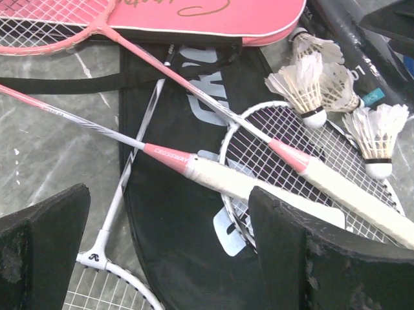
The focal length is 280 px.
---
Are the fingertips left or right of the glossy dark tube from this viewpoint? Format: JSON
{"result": "left"}

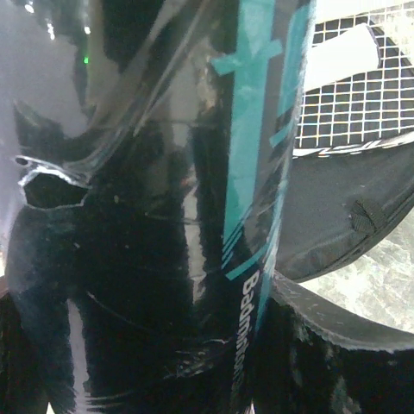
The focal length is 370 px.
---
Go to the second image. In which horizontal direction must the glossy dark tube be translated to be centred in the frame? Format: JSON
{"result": "right"}

